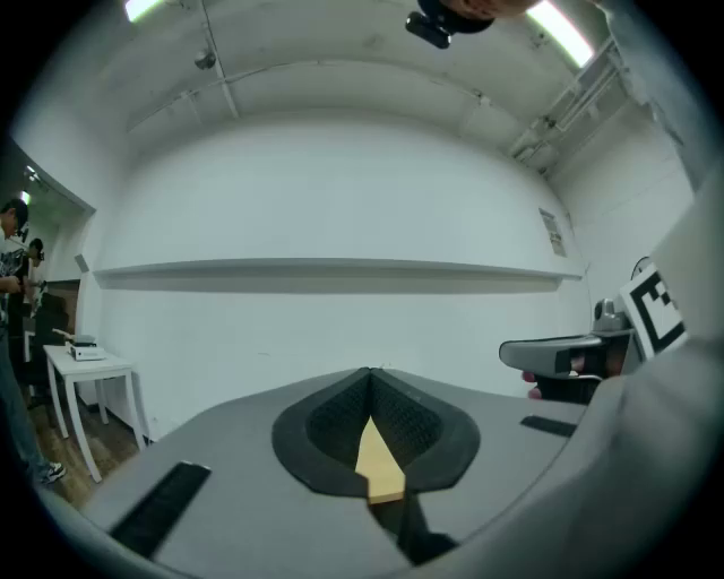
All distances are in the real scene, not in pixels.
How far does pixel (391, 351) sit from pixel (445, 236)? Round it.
71 centimeters
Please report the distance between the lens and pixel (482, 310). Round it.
103 centimeters
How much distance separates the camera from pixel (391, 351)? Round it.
90 centimeters
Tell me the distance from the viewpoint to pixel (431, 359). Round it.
91 centimeters
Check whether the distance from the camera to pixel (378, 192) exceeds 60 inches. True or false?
False
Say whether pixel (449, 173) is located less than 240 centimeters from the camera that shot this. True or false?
True
